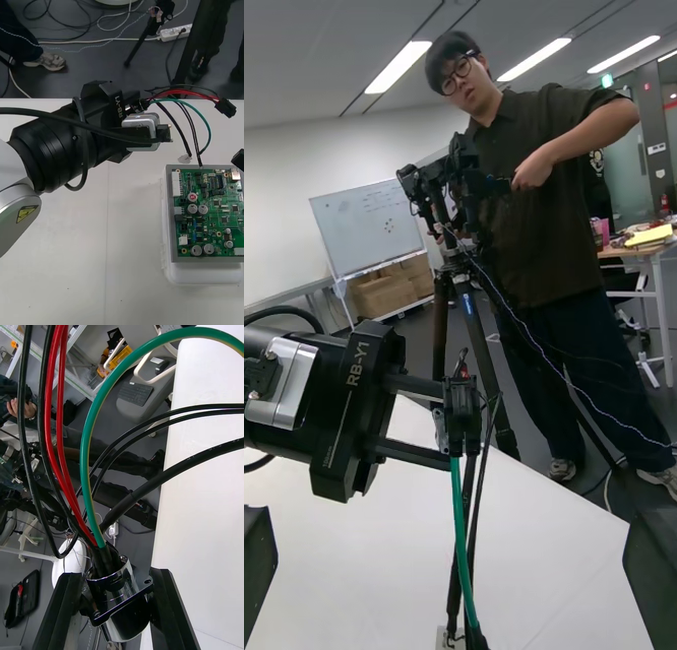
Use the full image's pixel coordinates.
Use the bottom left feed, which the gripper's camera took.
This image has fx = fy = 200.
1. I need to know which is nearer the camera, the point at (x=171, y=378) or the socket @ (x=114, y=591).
the socket @ (x=114, y=591)
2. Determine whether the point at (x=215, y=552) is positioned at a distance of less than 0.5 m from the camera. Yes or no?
yes
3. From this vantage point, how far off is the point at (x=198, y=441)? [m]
0.475 m
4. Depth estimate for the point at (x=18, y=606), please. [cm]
228.9 cm
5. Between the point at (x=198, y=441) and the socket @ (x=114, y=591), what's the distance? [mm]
459 mm
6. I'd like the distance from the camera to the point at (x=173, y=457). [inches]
20.4 in
